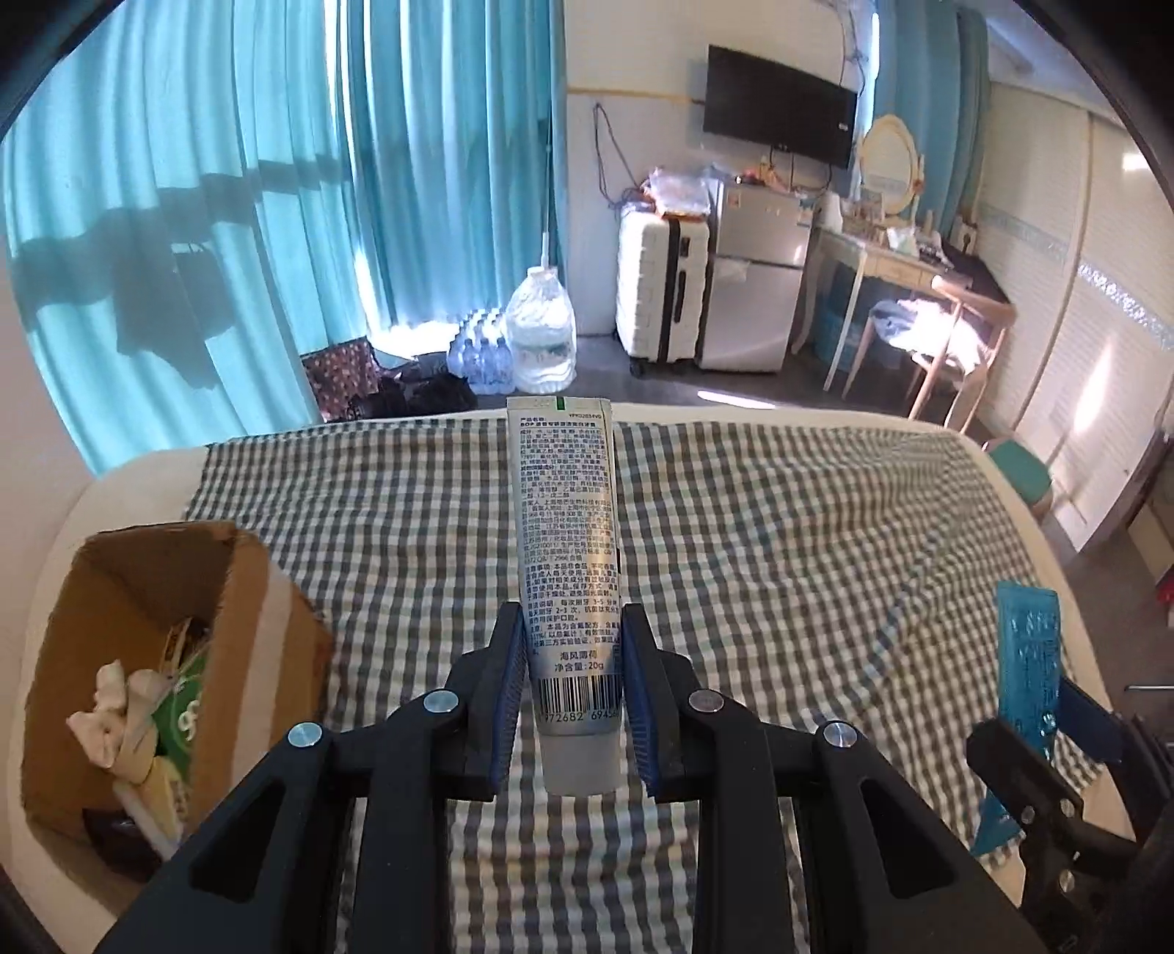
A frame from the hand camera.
1. If the left and right halves of the photo were swapped, would the part of the open cardboard box at (243, 586) end up in the left half?
No.
2. Assuming grippers parked at each side edge of the image and the closer one picks things up, will the left gripper pick up the checked cloth at (771, 528)?
No.
